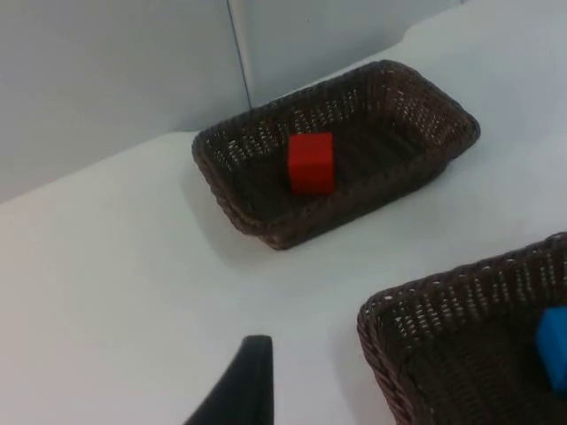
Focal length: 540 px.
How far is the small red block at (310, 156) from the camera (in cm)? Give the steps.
True span: about 6.7 cm
Edge pixels: (309, 133), (312, 193)
Span in pixels = sqrt((312 - 309)^2 + (193 - 133)^2) = 60 px
Depth = focal length * true span / span in pixels = 540 * 6.7 / 60 = 60.3 cm
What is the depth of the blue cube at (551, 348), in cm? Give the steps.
True span: about 6.3 cm
Edge pixels: (551, 308), (551, 384)
Span in pixels = 384 - 308 = 76 px
Depth = focal length * true span / span in pixels = 540 * 6.3 / 76 = 44.8 cm
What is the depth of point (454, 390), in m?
0.463
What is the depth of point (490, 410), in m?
0.449
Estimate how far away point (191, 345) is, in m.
0.537
